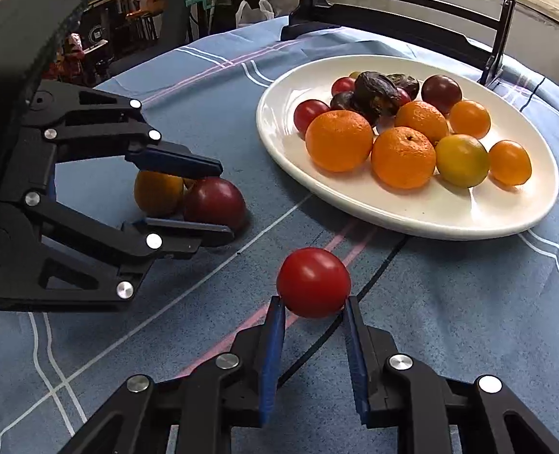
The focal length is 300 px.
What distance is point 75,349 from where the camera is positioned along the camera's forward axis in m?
0.140

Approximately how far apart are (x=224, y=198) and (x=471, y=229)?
13.4 cm

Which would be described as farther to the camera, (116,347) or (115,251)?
(116,347)

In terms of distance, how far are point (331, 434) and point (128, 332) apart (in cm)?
12.0

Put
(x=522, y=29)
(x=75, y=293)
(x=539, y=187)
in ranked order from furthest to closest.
(x=522, y=29) → (x=539, y=187) → (x=75, y=293)

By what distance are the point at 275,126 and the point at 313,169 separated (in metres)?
0.051

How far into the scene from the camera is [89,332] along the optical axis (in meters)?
0.148

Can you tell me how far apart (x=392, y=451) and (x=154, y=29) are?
3635 mm

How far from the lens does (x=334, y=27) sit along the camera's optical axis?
1.644 feet

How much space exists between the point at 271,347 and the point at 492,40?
45.50 inches

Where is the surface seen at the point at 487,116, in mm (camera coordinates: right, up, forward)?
(175, 97, 197)

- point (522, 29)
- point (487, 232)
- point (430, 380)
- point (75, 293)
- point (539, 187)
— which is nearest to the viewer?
point (430, 380)

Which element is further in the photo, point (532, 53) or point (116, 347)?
point (532, 53)

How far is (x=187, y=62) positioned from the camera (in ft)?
1.317

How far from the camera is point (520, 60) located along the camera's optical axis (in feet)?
2.084

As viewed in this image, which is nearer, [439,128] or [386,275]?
[386,275]

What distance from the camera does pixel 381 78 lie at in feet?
0.681

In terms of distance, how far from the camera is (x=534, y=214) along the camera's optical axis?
0.433ft

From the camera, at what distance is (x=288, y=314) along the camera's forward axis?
0.495 ft

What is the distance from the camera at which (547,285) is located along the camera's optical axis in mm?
134

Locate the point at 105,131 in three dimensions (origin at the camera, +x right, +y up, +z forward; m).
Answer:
(-0.095, 0.051, 0.135)

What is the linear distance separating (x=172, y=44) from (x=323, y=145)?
2041 mm

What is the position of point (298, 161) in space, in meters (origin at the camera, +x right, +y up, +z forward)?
(0.013, 0.047, 0.208)
